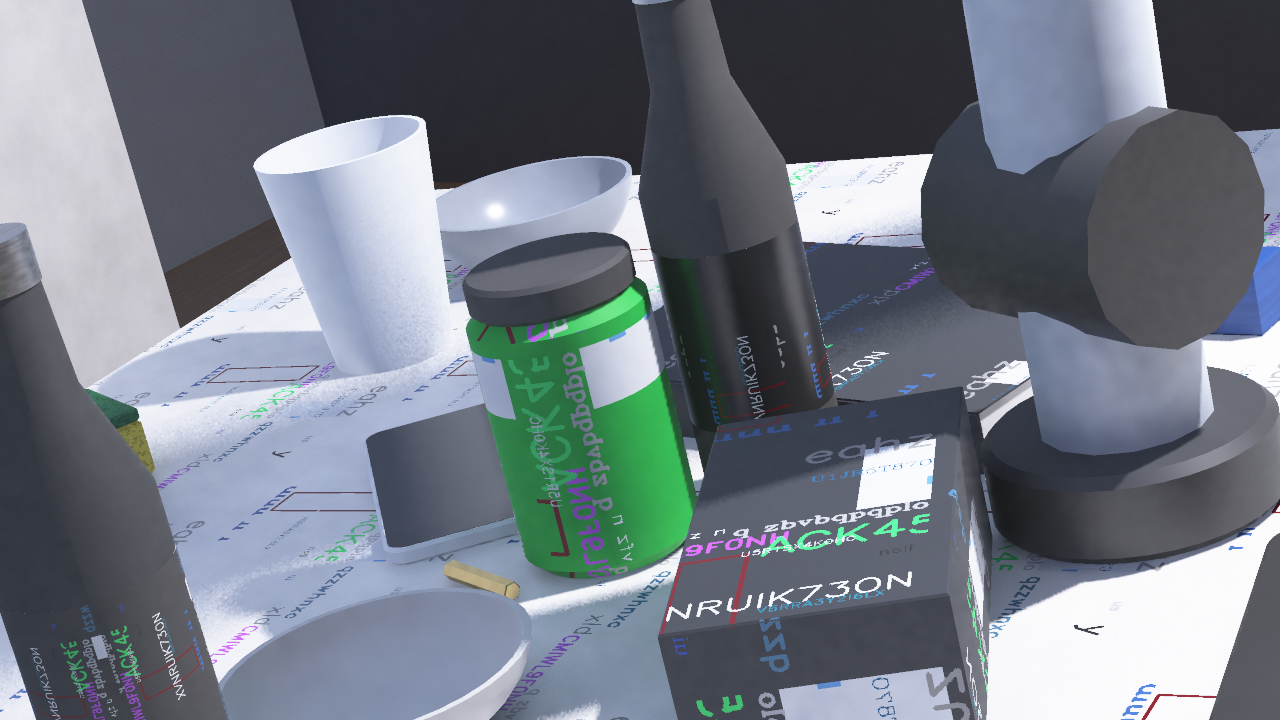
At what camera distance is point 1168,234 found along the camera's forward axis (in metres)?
0.943

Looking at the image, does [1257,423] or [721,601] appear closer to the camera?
[721,601]

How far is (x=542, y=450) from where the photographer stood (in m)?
1.049

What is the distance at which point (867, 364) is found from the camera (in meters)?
1.150

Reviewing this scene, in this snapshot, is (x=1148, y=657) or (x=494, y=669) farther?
(x=494, y=669)

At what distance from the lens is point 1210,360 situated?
1.140 meters

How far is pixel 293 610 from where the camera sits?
1110 mm

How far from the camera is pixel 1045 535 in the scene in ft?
3.228

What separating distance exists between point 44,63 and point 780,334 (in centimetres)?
85.1

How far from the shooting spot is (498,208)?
1537mm

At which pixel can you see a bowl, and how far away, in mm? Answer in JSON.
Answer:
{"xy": [530, 202], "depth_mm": 1540}

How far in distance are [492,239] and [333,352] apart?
0.110 m

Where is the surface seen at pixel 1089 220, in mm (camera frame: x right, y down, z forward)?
(154, -48, 923)

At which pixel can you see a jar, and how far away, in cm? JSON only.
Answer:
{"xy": [580, 404], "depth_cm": 104.0}

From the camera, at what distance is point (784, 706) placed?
0.859 m

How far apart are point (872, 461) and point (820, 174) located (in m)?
0.604

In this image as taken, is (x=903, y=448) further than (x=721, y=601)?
Yes

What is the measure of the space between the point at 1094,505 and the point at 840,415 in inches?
3.95

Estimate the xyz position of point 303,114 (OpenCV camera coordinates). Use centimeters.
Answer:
(-67.0, -48.9, 534.6)
